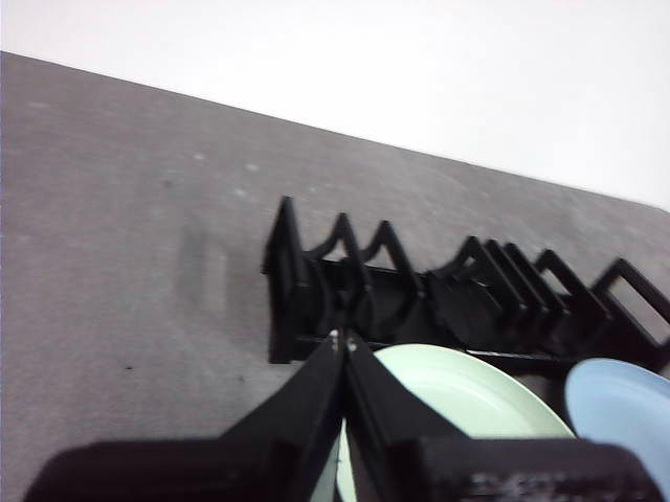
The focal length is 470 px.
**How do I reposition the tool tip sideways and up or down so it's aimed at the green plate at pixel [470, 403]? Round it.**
10 cm to the right, 18 cm down

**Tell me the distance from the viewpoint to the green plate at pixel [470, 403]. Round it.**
38 cm

